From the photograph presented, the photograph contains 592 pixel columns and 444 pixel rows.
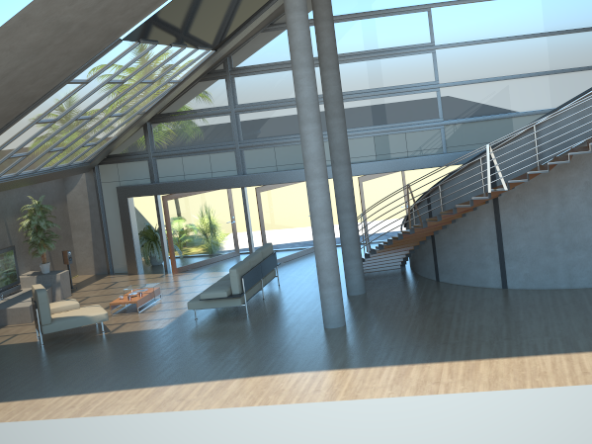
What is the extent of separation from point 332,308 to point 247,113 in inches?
309

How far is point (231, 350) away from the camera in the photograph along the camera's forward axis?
567 inches

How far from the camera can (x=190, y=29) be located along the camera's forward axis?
16.9 meters

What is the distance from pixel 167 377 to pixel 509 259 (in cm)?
644

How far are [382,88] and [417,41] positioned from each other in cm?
137

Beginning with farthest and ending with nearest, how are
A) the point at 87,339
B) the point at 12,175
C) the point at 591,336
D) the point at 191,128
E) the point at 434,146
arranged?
the point at 191,128
the point at 434,146
the point at 12,175
the point at 87,339
the point at 591,336

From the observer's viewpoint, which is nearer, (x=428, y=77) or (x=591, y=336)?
(x=591, y=336)

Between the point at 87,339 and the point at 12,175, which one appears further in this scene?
the point at 12,175

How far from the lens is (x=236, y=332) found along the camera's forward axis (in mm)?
15521

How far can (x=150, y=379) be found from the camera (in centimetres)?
1347

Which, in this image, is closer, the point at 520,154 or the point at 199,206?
the point at 520,154

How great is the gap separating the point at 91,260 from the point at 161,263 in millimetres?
1802

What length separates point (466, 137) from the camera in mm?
20248

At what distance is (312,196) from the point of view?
14.6 m

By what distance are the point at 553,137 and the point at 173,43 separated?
7463 mm

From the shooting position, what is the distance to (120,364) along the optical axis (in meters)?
14.5

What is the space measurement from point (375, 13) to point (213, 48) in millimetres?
3828

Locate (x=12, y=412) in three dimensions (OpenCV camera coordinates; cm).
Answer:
(-394, 265, 1281)

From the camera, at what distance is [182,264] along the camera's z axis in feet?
73.4

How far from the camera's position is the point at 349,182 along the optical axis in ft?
55.4

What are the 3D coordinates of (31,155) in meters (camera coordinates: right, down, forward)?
(-5.40, -1.37, 18.44)

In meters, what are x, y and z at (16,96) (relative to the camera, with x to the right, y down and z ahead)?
(-4.51, -2.04, 14.52)

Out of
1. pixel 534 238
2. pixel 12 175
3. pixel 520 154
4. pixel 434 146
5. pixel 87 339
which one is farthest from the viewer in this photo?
pixel 434 146
